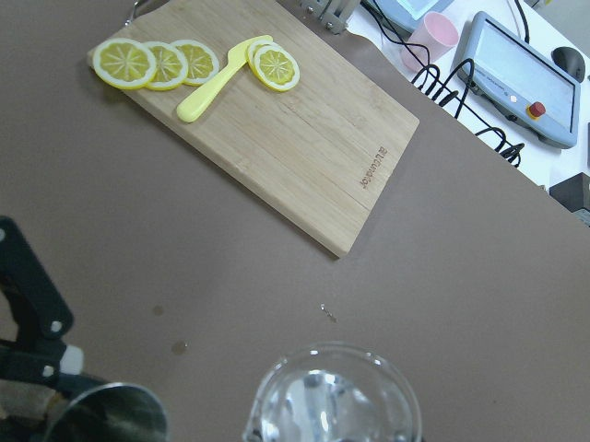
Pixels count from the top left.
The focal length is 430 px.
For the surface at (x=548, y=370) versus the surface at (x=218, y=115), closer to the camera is the surface at (x=218, y=115).
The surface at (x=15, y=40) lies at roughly 407 mm from the camera.
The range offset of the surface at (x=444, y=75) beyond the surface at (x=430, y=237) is 298 mm.
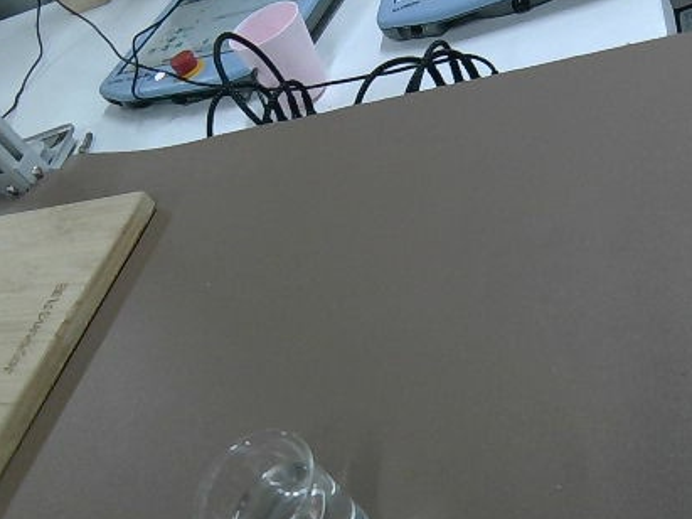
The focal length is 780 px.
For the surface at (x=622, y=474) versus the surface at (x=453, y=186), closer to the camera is the surface at (x=622, y=474).
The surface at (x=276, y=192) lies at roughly 518 mm from the camera.
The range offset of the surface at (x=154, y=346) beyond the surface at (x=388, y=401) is 108 mm.
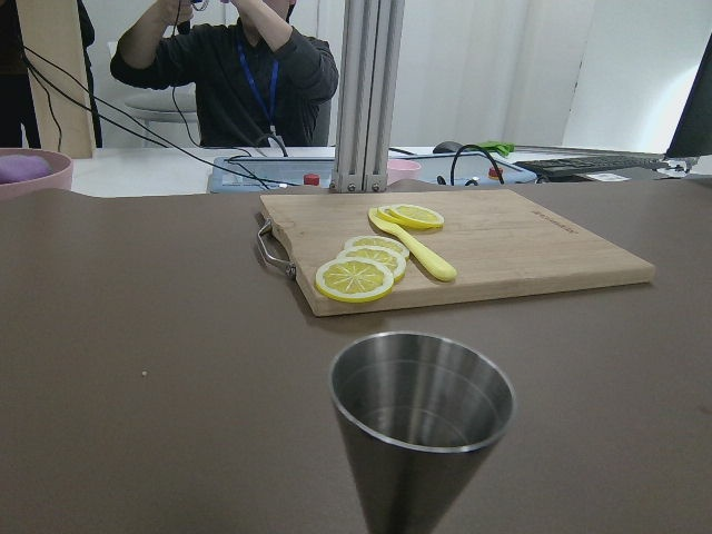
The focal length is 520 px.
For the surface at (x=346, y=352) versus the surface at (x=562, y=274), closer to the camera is the surface at (x=346, y=352).
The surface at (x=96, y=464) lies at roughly 244 mm from the camera.
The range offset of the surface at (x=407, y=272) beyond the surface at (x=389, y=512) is 286 mm.
